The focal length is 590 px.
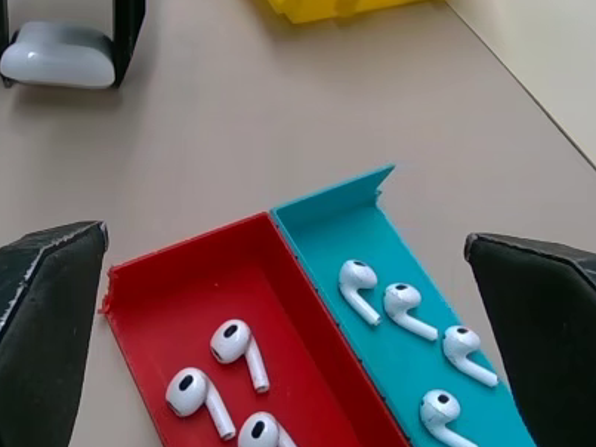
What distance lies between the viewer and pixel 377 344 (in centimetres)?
26.3

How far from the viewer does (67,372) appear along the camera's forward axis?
0.259 ft

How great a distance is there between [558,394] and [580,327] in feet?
0.04

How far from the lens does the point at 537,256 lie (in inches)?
3.41

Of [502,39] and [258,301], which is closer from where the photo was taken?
[258,301]

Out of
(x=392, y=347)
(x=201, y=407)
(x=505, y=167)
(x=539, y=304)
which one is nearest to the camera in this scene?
(x=539, y=304)

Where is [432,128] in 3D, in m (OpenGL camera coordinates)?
(0.078, 0.056, -0.346)

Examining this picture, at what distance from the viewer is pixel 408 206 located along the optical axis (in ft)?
1.01

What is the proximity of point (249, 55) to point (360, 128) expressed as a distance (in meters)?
0.08

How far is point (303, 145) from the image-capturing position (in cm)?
31.2

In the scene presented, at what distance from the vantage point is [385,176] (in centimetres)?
29.0

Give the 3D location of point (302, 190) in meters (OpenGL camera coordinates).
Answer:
(0.002, 0.017, -0.296)

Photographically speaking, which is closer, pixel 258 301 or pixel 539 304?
pixel 539 304

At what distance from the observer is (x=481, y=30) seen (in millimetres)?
407

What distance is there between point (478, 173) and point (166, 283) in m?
0.19

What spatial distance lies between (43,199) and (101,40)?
0.275ft

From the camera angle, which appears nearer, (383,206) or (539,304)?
(539,304)

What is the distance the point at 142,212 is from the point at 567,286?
0.21 m

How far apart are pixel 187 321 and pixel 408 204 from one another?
0.439ft

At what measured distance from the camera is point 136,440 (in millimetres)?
215

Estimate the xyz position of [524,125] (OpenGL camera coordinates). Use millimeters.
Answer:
(138, 60, -367)

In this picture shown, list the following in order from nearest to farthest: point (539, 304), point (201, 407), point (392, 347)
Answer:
1. point (539, 304)
2. point (201, 407)
3. point (392, 347)

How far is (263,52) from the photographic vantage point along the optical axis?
342 millimetres
